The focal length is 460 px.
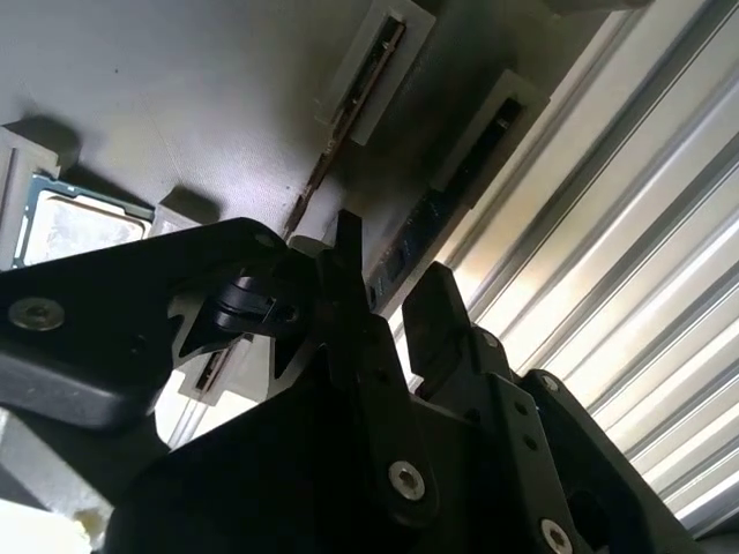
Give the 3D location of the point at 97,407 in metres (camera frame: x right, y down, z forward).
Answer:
(-0.037, 0.018, 0.062)

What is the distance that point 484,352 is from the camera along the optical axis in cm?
11.3

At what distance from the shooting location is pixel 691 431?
0.218 m

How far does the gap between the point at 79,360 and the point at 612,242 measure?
171 millimetres

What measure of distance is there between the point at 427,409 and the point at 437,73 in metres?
0.098

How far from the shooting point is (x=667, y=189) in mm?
160

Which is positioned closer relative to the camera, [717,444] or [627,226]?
[627,226]

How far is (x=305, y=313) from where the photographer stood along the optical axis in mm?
107

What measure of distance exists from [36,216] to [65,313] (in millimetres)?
97

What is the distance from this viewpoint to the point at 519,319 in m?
0.185

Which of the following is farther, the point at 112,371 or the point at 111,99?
the point at 111,99

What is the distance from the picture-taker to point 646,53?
13.9 cm

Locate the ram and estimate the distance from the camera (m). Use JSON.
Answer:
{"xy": [422, 225], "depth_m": 0.142}

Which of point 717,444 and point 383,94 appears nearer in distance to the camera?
point 383,94

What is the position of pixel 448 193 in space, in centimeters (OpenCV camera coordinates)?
(2.3, -2.4, 13.2)

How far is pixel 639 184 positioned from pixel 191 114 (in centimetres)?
15.1

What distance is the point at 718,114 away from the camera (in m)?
0.148

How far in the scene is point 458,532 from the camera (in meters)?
0.065
